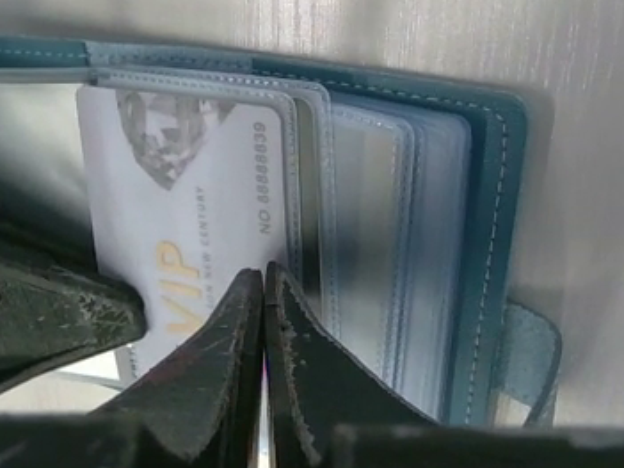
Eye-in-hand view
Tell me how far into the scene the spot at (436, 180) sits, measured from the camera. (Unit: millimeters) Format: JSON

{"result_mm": 126}

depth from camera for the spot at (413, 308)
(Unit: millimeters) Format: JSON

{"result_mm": 139}

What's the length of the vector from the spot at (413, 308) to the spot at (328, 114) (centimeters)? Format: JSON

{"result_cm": 4.1}

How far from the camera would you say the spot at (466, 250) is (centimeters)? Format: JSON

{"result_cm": 13.2}

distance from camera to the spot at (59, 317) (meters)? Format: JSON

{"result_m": 0.169}

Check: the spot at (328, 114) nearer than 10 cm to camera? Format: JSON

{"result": false}

